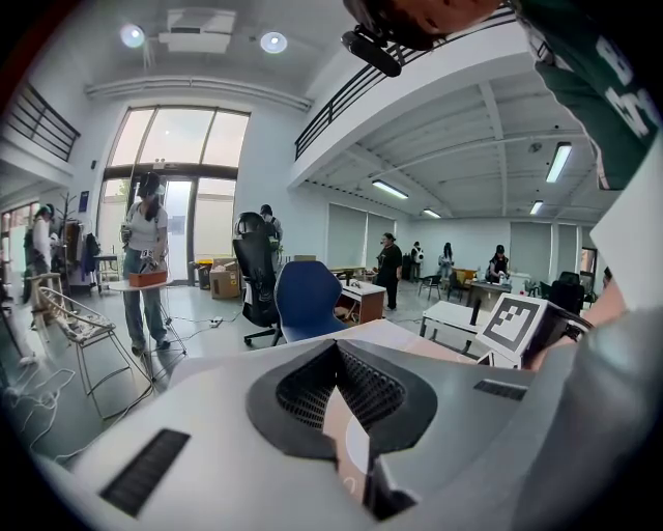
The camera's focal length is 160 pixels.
Q1. Give the depth of the spot at pixel (x=219, y=171) relative to the camera.
A1. Approximately 2.73 m.

Q2. Give the depth of the spot at pixel (x=283, y=190) relative to the camera.
A2. Approximately 3.38 m.

Q3. Give the depth of the spot at pixel (x=415, y=286) relative to the camera.
A3. Approximately 4.72 m.

